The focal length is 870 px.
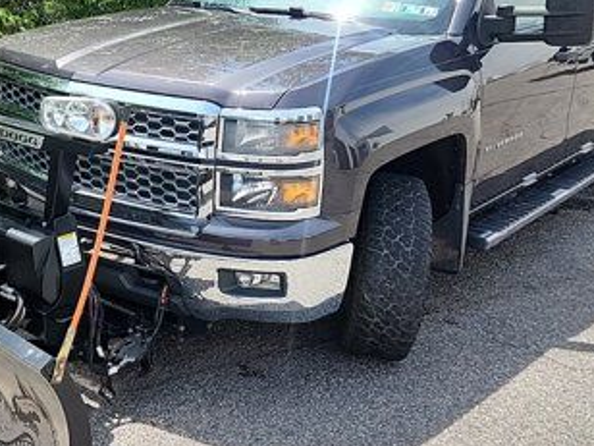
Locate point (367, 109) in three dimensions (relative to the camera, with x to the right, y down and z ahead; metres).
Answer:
(0.27, -0.44, 3.42)

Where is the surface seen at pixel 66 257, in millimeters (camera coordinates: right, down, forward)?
(-793, 120, 2939)

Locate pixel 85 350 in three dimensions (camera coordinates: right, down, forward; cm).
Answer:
(-78, 47, 315)

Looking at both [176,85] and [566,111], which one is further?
[566,111]

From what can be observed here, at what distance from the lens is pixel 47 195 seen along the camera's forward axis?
2.94 metres

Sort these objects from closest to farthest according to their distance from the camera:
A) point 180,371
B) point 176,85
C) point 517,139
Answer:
point 176,85
point 180,371
point 517,139

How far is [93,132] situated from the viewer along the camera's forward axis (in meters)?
2.69

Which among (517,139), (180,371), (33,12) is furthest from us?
(33,12)

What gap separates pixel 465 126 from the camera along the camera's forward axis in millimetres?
4037

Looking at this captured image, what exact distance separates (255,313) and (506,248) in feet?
9.25

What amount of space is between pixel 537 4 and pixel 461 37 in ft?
3.43

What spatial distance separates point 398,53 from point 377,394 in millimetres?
1425

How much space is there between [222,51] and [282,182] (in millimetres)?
725

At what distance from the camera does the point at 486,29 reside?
4174mm

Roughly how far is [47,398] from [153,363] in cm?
159

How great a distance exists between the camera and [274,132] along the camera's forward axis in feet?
10.2

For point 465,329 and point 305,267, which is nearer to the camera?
point 305,267

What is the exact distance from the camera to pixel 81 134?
2.69 meters

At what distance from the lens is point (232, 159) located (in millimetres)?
3109

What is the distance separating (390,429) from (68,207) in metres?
1.51

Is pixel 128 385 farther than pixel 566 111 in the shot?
No

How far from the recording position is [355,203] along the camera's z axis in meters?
3.40

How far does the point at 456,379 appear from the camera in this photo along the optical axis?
3.90 metres
